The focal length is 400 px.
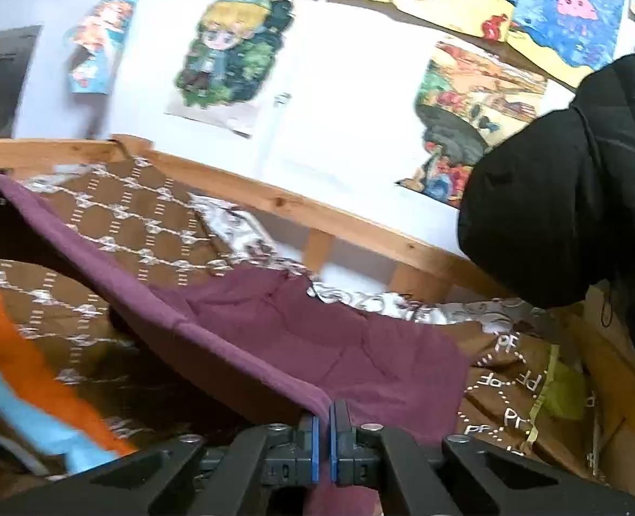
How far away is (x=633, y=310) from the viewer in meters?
0.399

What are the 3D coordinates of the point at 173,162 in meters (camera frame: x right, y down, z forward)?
(-0.339, -0.234, 0.894)

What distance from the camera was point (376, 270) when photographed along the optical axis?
2.813 ft

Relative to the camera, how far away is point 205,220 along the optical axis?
78.4 cm

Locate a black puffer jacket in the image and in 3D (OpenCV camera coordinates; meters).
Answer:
[632,184], at (0.370, -0.103, 0.366)

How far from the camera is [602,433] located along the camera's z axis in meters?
0.435

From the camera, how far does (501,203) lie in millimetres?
515

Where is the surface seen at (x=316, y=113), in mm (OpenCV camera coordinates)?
(-3, -327, 870)

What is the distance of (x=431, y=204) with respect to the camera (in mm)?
843

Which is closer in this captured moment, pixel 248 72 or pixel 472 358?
pixel 472 358

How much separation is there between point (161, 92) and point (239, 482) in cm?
107.8

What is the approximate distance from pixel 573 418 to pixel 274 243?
2.211ft

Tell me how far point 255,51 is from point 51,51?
2.587 ft

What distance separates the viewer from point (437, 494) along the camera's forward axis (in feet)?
0.199

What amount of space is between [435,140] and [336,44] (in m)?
0.314

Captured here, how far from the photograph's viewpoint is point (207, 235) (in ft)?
2.528

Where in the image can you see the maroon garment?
[320,345]

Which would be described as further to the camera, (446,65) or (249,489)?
(446,65)

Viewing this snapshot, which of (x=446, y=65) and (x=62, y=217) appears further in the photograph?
(x=446, y=65)
